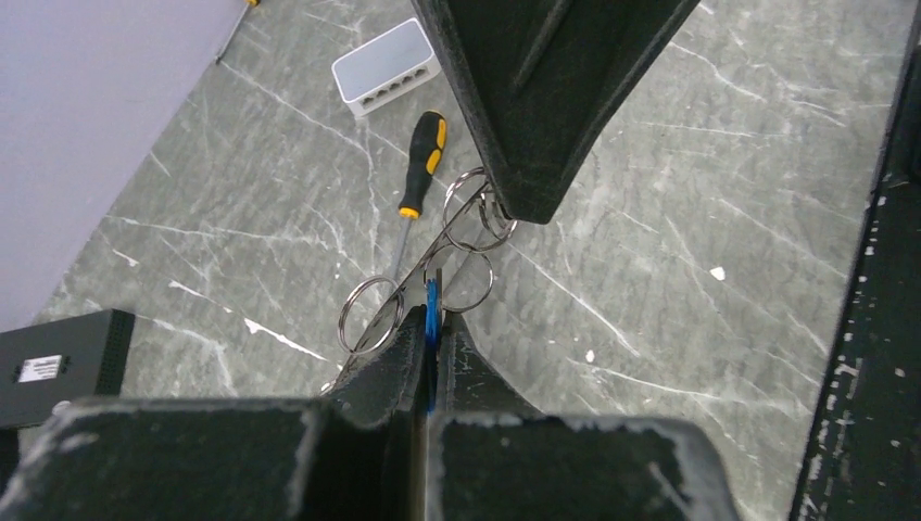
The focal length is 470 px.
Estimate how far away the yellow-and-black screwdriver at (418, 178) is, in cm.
42.4
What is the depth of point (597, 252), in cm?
35.7
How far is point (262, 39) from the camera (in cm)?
59.0
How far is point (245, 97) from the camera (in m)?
0.555
